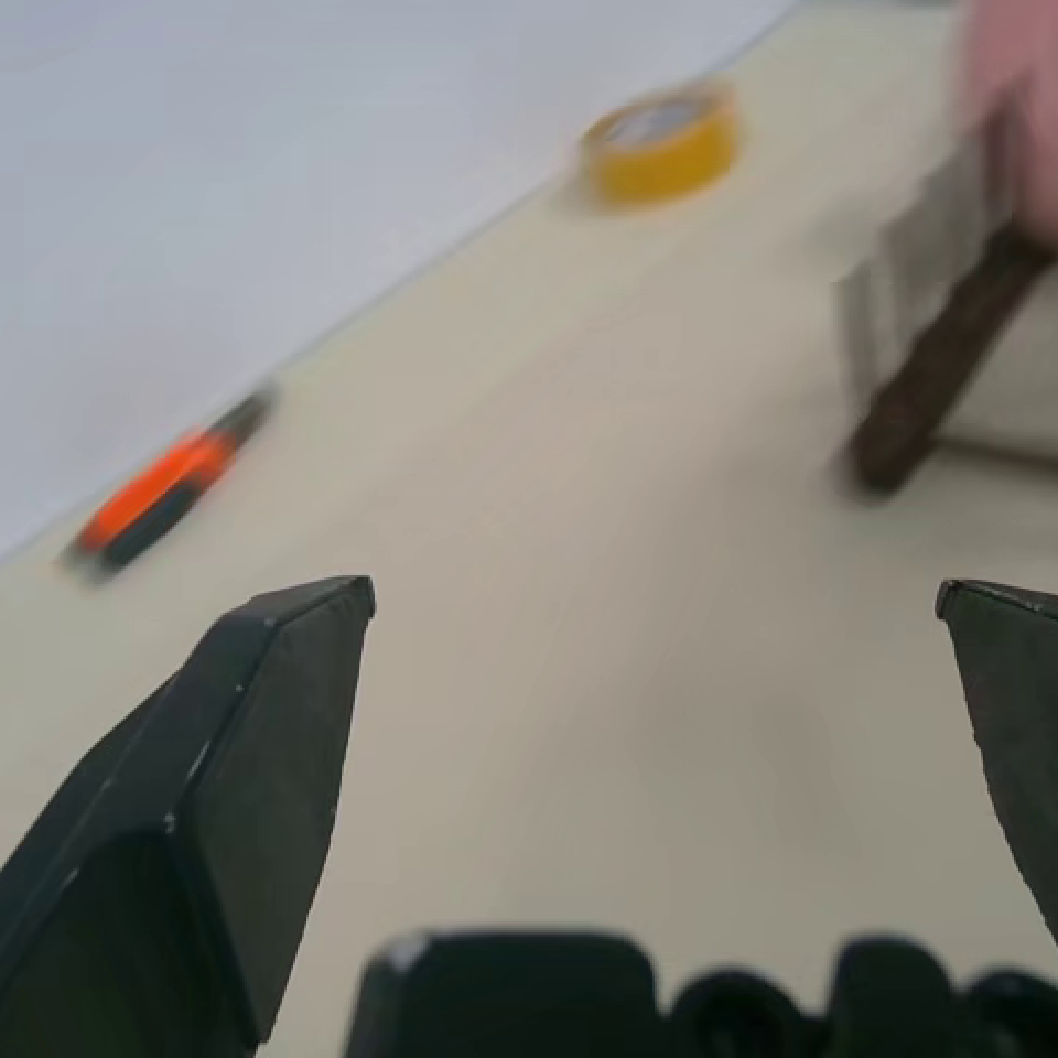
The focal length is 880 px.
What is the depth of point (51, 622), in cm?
45.7
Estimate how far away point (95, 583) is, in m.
0.470
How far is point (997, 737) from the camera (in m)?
0.092
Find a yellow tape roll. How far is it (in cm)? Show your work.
Pixel: (660, 148)
Edges: (584, 166), (738, 128)
Size in the image = √((738 - 584)² + (166 - 128)²) = 159 px
Physical size ≈ 10.8 cm
Depth = focal length × physical size / size in the image = 880 × 10.8 / 159 = 59.8 cm
